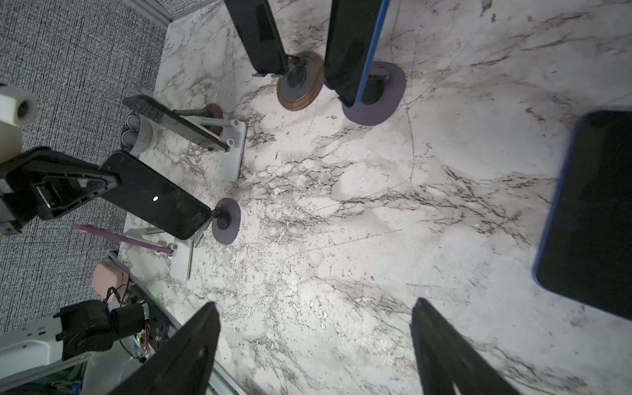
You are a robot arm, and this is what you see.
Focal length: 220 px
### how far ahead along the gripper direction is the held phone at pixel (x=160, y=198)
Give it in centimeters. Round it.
22cm

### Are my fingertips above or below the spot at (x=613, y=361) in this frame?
above

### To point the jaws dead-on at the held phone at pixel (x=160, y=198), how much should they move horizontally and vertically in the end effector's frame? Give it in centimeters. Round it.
left 21cm, down 7cm

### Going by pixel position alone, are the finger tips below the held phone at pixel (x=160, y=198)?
yes

